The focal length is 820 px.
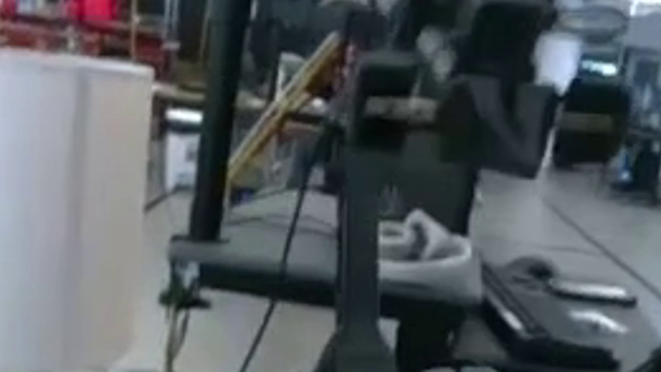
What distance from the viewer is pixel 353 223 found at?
86.2cm

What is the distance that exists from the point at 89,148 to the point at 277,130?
2.316ft

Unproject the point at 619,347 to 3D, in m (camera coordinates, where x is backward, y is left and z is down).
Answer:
(-1.165, -0.426, 0.239)

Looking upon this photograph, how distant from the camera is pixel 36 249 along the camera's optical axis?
25.08 inches

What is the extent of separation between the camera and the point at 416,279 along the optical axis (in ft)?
3.76

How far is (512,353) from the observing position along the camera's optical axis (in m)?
1.16

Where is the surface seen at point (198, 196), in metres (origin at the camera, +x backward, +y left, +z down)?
(-1.258, 0.195, 0.018)

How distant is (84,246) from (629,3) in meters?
5.18

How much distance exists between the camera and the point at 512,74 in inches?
21.21

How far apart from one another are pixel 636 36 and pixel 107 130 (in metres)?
5.26

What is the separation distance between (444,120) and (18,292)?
1.163ft

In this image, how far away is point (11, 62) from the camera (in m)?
0.62

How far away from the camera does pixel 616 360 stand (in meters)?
1.12

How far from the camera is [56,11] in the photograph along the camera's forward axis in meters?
5.15

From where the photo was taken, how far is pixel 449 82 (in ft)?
1.72

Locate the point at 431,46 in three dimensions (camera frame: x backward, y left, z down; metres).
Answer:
(-0.604, -0.075, -0.100)
